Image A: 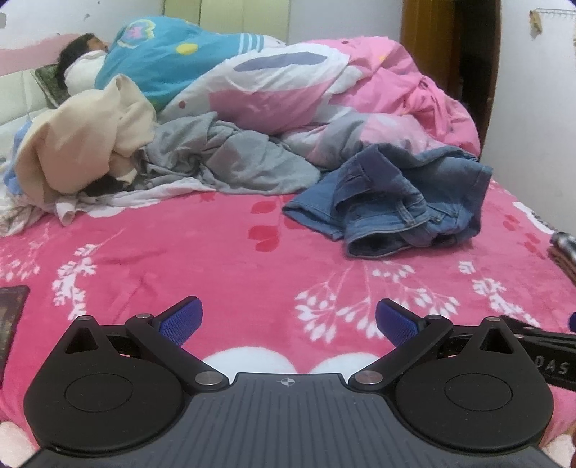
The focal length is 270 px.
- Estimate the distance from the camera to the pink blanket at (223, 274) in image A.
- 333 mm
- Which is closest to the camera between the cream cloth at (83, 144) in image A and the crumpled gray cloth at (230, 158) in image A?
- the cream cloth
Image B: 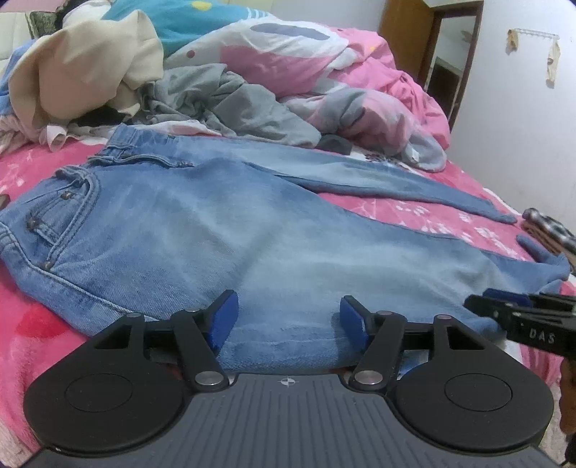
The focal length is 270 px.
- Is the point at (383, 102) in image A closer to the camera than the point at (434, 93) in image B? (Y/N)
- Y
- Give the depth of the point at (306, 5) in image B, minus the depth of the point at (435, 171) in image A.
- 1455 mm
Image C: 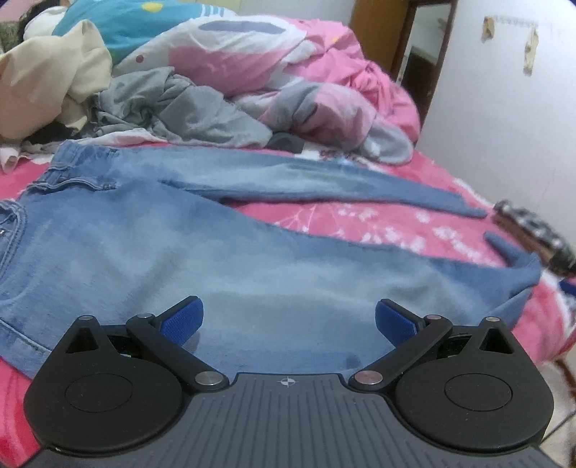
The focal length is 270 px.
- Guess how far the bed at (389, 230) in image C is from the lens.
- 349 mm
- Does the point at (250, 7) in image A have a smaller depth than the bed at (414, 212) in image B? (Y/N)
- N
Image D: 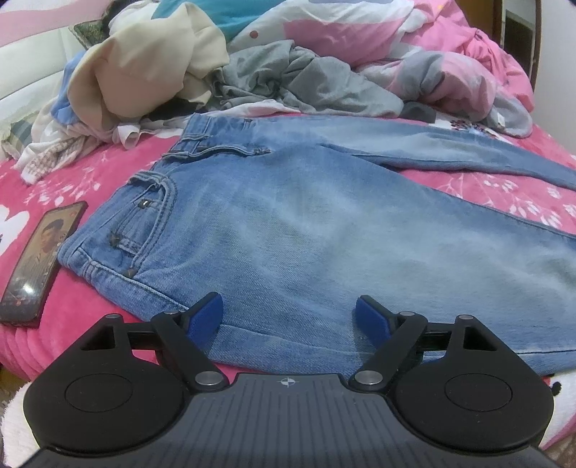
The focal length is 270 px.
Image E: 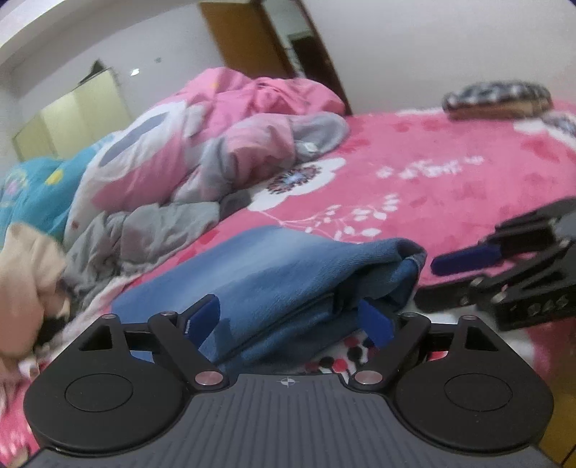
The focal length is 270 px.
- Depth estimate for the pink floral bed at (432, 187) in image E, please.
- 295 mm
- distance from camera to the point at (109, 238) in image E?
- 470 mm
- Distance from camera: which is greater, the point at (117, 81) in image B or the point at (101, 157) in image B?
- the point at (117, 81) in image B
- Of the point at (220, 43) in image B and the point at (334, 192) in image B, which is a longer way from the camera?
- the point at (220, 43) in image B
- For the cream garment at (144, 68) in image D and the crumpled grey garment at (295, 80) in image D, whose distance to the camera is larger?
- the crumpled grey garment
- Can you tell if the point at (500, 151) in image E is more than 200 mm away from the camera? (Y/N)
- Y
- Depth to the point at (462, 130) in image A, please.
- 876 mm
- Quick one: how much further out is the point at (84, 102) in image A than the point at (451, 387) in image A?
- 295 mm
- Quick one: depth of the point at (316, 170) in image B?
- 415 mm
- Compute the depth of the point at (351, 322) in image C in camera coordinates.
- 190 mm
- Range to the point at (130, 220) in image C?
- 204 mm
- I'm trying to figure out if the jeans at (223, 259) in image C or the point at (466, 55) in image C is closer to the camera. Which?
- the jeans at (223, 259) in image C
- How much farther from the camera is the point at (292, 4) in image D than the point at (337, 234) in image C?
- 122 mm
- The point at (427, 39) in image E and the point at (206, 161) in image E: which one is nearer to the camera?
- the point at (206, 161) in image E
